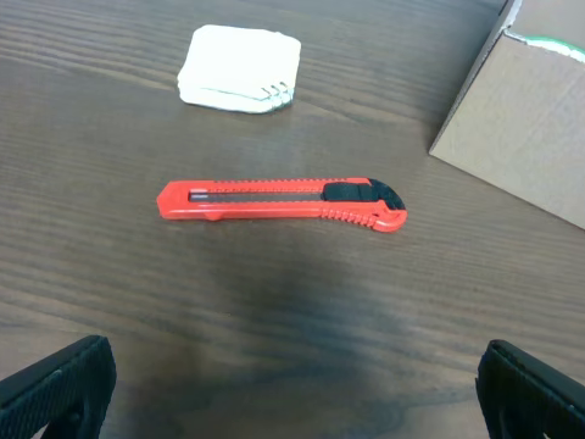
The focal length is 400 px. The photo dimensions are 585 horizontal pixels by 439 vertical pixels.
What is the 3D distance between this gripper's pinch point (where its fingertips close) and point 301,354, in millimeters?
106

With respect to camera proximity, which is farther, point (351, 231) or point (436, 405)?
point (351, 231)

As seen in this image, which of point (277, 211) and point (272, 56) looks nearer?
point (277, 211)

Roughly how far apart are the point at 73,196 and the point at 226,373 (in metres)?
0.134

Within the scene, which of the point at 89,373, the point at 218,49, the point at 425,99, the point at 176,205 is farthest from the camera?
the point at 425,99

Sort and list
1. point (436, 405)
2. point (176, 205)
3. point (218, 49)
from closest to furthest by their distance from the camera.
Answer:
1. point (436, 405)
2. point (176, 205)
3. point (218, 49)

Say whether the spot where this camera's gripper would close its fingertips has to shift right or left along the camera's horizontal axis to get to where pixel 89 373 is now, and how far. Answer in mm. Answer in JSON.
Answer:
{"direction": "left", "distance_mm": 45}

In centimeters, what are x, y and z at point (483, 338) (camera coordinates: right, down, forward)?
(10.4, 6.5, 21.3)

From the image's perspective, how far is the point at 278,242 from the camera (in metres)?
0.229

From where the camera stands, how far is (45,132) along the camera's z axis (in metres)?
0.252

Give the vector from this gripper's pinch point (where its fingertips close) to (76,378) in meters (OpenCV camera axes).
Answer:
(-0.046, 0.000, -0.012)

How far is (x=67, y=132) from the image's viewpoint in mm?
253

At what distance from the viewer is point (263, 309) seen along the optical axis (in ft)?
0.675

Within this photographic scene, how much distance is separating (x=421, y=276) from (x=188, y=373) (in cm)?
13.7

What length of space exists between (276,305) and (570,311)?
174 millimetres

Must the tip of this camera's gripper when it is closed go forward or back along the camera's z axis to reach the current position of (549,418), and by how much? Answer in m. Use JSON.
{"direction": "back", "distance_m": 0.024}

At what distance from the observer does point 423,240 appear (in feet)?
0.799

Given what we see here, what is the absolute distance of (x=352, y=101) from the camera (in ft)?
1.016

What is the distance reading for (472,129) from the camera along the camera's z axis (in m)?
0.254

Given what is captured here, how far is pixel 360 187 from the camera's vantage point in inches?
9.71

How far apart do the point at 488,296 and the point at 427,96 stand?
0.176 metres

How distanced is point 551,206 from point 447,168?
72 mm

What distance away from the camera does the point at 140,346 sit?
0.615ft

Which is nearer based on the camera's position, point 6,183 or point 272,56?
point 6,183

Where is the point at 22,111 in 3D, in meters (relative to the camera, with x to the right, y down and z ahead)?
(-0.177, -0.071, 0.258)

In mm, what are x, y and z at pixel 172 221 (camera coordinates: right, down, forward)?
(-69, 1, 228)
